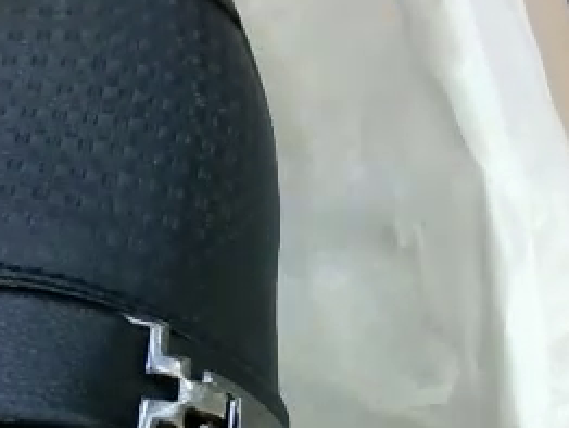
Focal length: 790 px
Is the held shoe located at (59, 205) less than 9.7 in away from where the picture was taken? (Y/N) Y
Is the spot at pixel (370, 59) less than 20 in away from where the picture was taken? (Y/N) Y
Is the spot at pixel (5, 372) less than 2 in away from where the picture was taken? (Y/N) N
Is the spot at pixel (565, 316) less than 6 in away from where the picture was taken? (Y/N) N
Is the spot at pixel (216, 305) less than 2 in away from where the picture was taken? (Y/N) N
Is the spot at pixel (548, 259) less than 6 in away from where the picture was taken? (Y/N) N
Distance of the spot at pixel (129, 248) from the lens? 4.5 in
